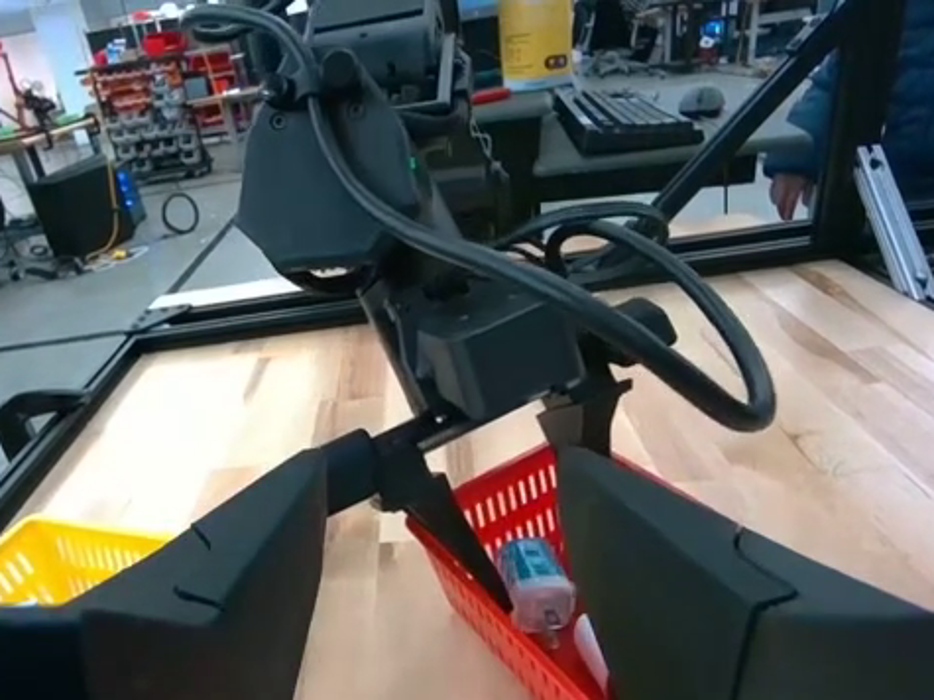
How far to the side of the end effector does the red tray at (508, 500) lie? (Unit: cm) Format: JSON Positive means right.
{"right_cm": 5.1}

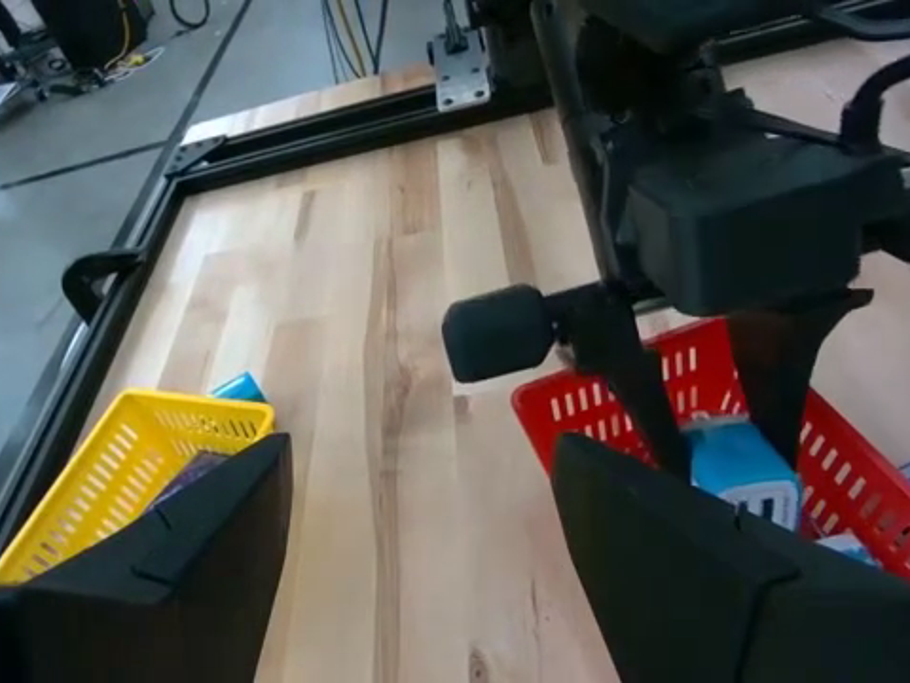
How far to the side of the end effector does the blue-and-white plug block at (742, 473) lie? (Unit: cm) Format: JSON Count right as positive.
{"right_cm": 12.1}

